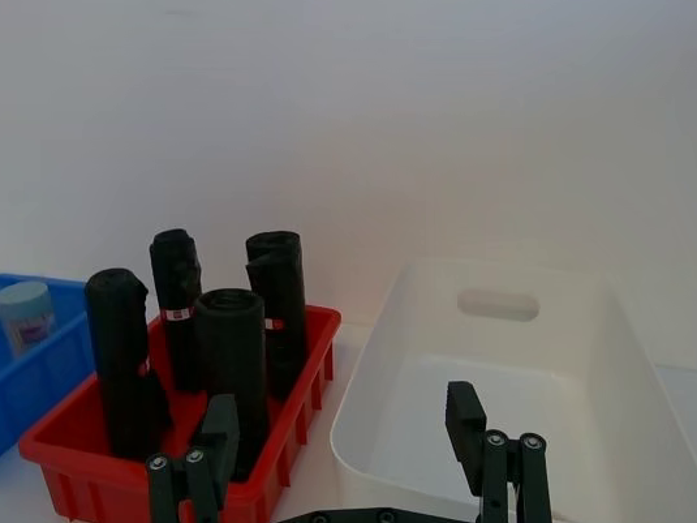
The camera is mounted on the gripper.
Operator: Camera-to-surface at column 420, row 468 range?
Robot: Approx. 16.6 inches
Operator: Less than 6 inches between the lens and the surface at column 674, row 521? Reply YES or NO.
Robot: NO
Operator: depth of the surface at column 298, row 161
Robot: Approx. 22.1 inches
